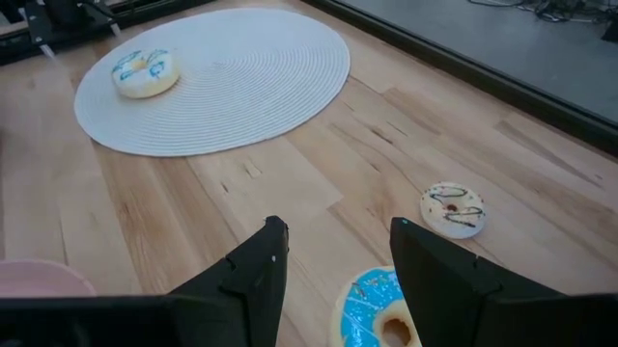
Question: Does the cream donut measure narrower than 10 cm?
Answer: yes

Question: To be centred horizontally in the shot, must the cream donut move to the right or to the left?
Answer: right

